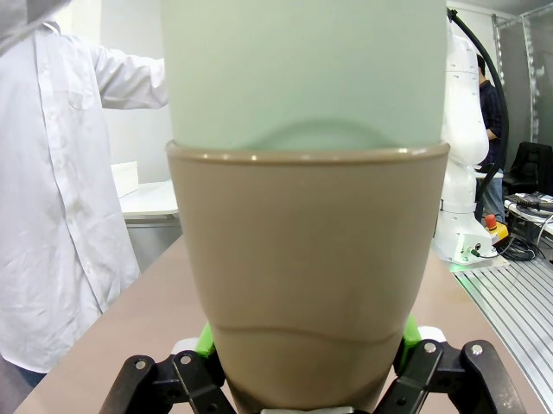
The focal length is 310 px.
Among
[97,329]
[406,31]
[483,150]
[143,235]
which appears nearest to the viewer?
[406,31]

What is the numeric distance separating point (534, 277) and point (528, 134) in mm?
3662

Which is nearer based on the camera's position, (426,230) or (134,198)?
(426,230)

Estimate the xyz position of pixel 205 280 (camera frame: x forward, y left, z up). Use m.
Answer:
(0.076, 0.018, -0.017)

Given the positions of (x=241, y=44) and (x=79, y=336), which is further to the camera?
(x=79, y=336)

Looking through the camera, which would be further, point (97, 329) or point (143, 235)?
point (143, 235)

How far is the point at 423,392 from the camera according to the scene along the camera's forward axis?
0.241ft

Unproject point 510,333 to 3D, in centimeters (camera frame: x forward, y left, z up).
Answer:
(48.7, -48.3, -25.2)

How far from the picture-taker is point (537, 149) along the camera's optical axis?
2.150 m

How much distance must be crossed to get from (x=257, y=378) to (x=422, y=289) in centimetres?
46.7

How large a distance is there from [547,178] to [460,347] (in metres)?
2.814

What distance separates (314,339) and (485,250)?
94.4 cm

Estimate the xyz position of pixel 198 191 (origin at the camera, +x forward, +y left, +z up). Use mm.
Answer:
(64, 17, 4)

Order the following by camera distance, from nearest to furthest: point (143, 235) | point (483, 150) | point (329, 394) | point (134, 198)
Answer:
point (329, 394) → point (483, 150) → point (134, 198) → point (143, 235)

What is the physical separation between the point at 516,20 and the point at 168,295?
4974mm

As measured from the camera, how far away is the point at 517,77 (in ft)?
9.864

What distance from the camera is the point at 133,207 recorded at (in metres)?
1.156

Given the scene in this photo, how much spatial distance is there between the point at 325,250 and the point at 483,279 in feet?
2.824

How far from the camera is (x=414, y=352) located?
0.089 metres

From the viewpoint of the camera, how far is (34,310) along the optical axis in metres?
0.430

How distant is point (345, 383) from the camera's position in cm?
8.2

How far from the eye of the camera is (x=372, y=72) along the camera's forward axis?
5.3 centimetres

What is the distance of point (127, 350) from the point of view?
364 millimetres
